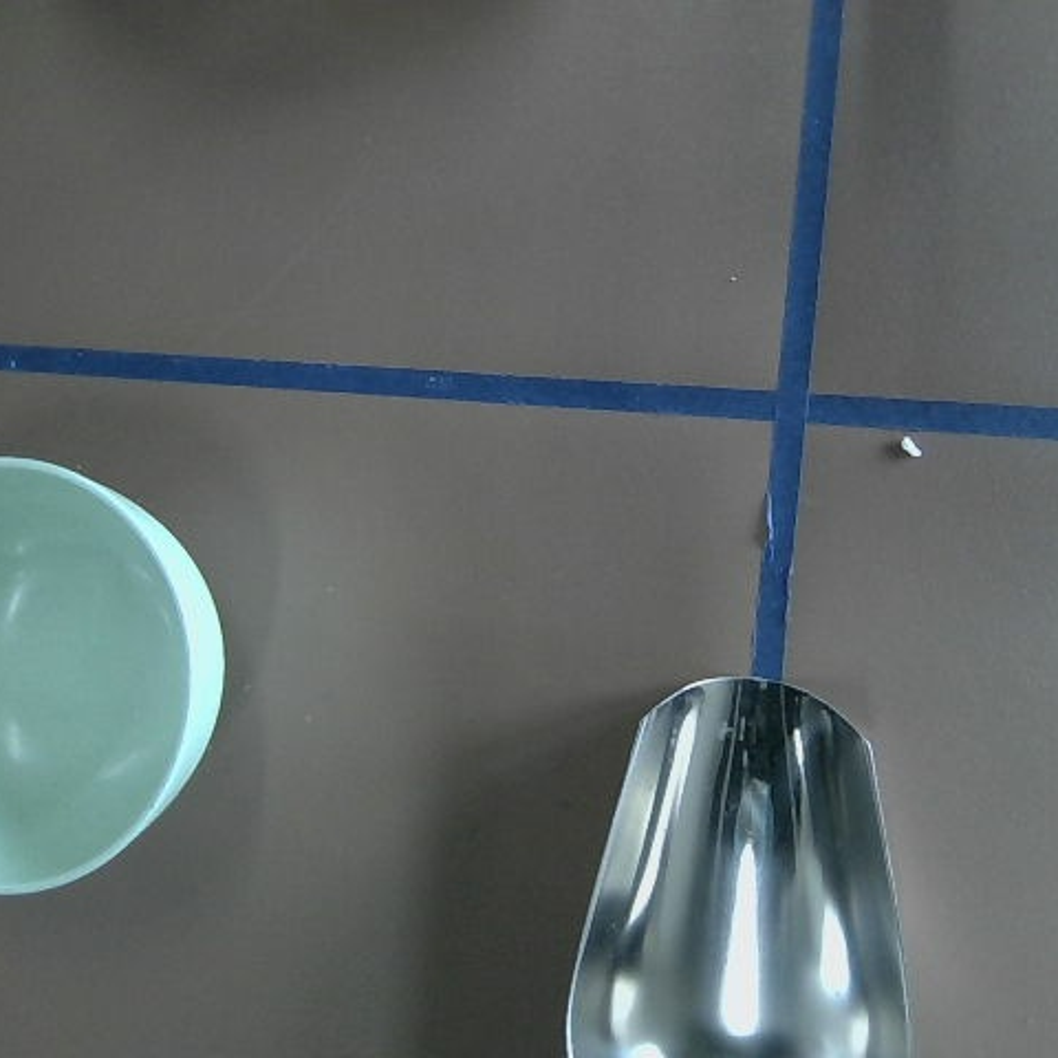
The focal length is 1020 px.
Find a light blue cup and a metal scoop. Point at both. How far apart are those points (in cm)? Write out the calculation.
Light blue cup: at (54, 644), depth ≈ 37.3 cm
Metal scoop: at (741, 937), depth ≈ 30.6 cm
Gap in the image plane ≈ 25.5 cm
Depth gap = 37.3 - 30.6 = 6.7 cm
Total distance = √(gap in the image plane² + depth gap²) = √(25.5² + 6.7²) = 26.4 cm
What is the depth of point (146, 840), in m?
0.37
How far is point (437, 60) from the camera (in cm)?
35.8
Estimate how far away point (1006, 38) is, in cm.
32.6
